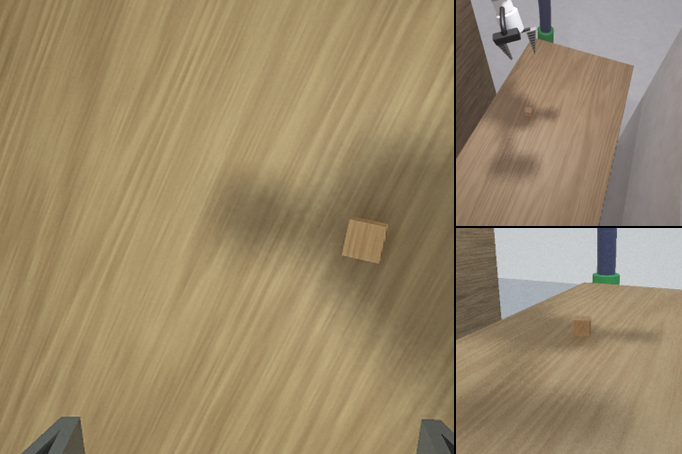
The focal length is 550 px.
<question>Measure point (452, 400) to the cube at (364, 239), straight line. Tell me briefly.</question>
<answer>Approximately 14 cm.</answer>
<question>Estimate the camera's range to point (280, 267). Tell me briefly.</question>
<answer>Maybe 44 cm.</answer>
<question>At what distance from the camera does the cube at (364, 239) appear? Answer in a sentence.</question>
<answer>I'd estimate 39 cm.</answer>
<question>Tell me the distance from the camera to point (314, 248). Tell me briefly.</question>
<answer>Around 43 cm.</answer>
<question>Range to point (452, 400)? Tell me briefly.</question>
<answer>Somewhere near 41 cm.</answer>
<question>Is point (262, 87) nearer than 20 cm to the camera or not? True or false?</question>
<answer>False</answer>
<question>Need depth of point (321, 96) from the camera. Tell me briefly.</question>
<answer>Roughly 42 cm from the viewpoint.</answer>
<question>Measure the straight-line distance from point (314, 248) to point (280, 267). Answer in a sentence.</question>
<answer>My estimate is 3 cm.</answer>
